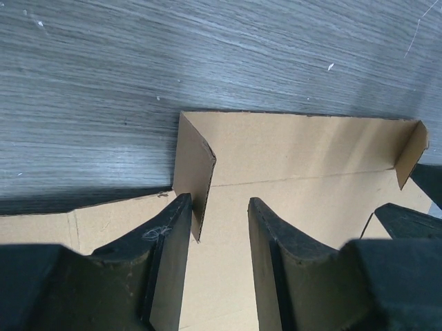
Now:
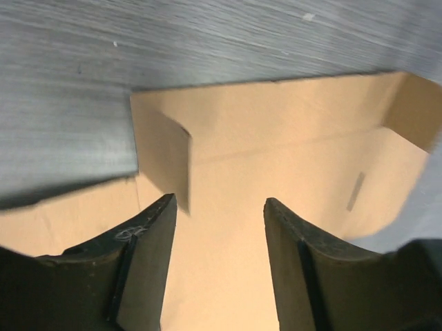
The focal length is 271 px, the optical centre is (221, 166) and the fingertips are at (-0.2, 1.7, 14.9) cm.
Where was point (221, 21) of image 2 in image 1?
[251, 74]
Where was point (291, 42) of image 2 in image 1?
[314, 89]
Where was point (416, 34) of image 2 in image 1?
[434, 80]
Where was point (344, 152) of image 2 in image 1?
[358, 190]
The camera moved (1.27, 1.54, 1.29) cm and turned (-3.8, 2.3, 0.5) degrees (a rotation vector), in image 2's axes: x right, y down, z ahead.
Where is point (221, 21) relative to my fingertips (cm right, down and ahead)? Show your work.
In image 1: (251, 74)
Lens distortion: small
Without the rotation = (251, 74) rotated by (3.8, -2.3, -0.5) degrees = (240, 54)
Parallax in y = 54 − 21 = 33 px
Pixels from centre = 54 − 166 = -112 px
Depth = (focal length × move down − pixels from centre × move ahead) / parallax = (271 × 1.54 − (-112) × 1.29) / 33 = (417.34 − (-144.48)) / 33 = 561.82 / 33 = 17.0 cm
Right of the camera = (x − centre x) × depth / focal length = (221 − 221) × 17.0 / 271 = 0.0 cm
Down from the camera = (y − centre y) × depth / focal length = (21 − 166) × 17.0 / 271 = -9.1 cm
From the fingertips = (right, down, depth) − fingertips = (0.0, -9.1, 17.0) − (-0.2, 1.7, 14.9) = (0.2, -10.8, 2.1) cm
Between the fingers? no
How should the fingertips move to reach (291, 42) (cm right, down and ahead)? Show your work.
In image 1: (314, 89)
Lens distortion: small
Without the rotation = (314, 89) rotated by (3.8, -2.3, -0.5) degrees = (303, 70)
Parallax in y = 70 − 42 = 28 px
Pixels from centre = 70 − 166 = -96 px
Depth = (focal length × move down − pixels from centre × move ahead) / parallax = (271 × 1.54 − (-96) × 1.29) / 28 = (417.34 − (-123.84)) / 28 = 541.18 / 28 = 19.3 cm
Right of the camera ≈ 5.0 cm
Down from the camera ≈ -9.0 cm
From the fingertips = (right, down, depth) − fingertips = (5.0, -9.0, 19.3) − (-0.2, 1.7, 14.9) = (5.2, -10.7, 4.4) cm
Between the fingers? no
